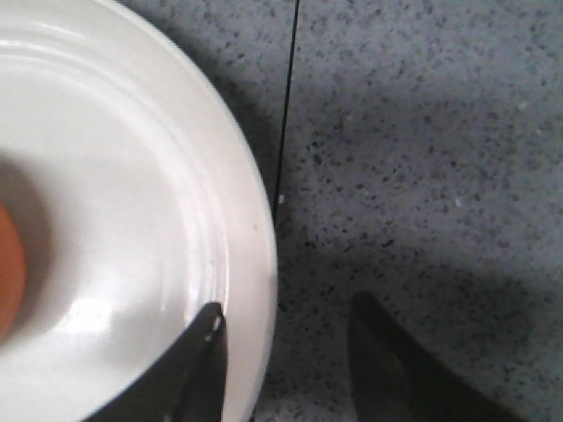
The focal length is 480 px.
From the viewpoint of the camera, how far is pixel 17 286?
146mm

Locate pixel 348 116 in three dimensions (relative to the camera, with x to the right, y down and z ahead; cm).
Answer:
(2.5, -3.6, 18.1)

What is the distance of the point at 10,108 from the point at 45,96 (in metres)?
0.01

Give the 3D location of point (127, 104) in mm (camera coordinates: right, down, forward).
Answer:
(-55, -38, 173)

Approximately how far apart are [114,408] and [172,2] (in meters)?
0.15

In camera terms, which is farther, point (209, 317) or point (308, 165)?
point (308, 165)

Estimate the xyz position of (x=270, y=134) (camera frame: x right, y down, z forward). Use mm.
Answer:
(-4, -29, 180)

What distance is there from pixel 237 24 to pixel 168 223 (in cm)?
7.9

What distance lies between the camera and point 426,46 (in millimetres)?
185

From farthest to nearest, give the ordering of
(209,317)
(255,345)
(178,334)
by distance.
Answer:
(178,334), (255,345), (209,317)

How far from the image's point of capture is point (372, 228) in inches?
7.03

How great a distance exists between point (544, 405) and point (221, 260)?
0.421 ft

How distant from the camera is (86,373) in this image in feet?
0.56

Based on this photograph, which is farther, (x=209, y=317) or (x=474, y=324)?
(x=474, y=324)

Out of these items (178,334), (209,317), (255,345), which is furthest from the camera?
(178,334)

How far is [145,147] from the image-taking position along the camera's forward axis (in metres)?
0.17

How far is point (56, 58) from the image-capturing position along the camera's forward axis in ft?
0.56

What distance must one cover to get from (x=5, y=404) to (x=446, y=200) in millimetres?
172

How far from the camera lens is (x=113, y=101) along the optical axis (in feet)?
0.57

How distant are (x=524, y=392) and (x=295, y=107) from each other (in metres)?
0.13

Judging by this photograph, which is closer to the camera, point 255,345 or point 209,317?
point 209,317

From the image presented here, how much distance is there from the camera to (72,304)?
172 millimetres

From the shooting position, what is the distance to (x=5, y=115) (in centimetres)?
17.4
